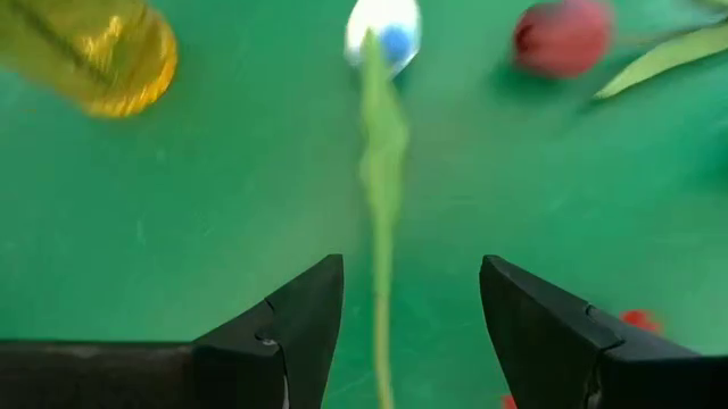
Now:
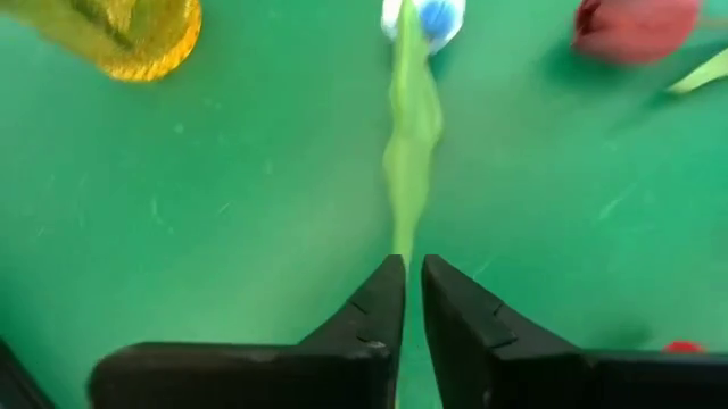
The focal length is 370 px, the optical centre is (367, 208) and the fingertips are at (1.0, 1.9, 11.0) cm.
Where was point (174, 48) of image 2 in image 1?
[153, 81]
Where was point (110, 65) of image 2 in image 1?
[91, 101]
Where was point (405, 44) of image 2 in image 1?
[372, 68]
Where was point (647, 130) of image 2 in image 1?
[582, 132]
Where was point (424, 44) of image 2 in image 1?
[388, 67]
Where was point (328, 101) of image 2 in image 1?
[301, 122]
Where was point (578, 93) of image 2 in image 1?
[523, 102]
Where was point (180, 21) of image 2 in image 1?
[158, 55]
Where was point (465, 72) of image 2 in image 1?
[424, 88]
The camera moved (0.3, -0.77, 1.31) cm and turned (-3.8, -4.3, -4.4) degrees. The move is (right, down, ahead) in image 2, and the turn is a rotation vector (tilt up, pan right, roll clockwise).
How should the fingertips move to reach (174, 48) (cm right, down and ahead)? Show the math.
In image 1: (153, 81)
Lens distortion: small
Without the rotation = (153, 81) rotated by (3.8, 4.3, 4.4) degrees = (195, 43)
Parallax in x = 195 - 174 = 21 px
Pixels from centre = 195 - 367 = -172 px
Depth = (focal length * move right - pixels from centre * move ahead) / parallax = (370 * 0.3 - (-172) * 1.31) / 21 = (111 - (-225.32)) / 21 = 336.32 / 21 = 16.0 cm
Right of the camera ~ -8.5 cm
Down from the camera ~ -7.0 cm
From the fingertips = (right, down, depth) - fingertips = (-8.5, -7.0, 16.0) - (1.0, 1.9, 11.0) = (-9.5, -8.9, 5.0) cm
Would closing now pinch that exact spot? no
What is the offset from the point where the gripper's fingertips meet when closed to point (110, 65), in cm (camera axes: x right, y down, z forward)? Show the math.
In image 1: (91, 101)
Lens distortion: small
Without the rotation = (91, 101) rotated by (3.8, 4.3, 4.4) degrees = (136, 61)
Parallax in x = 136 - 110 = 26 px
Pixels from centre = 136 - 367 = -231 px
Depth = (focal length * move right - pixels from centre * move ahead) / parallax = (370 * 0.3 - (-231) * 1.31) / 26 = (111 - (-302.61)) / 26 = 413.61 / 26 = 15.9 cm
Right of the camera ~ -11.2 cm
Down from the camera ~ -6.2 cm
From the fingertips = (right, down, depth) - fingertips = (-11.2, -6.2, 15.9) - (1.0, 1.9, 11.0) = (-12.2, -8.1, 4.9) cm
Would closing now pinch that exact spot? no
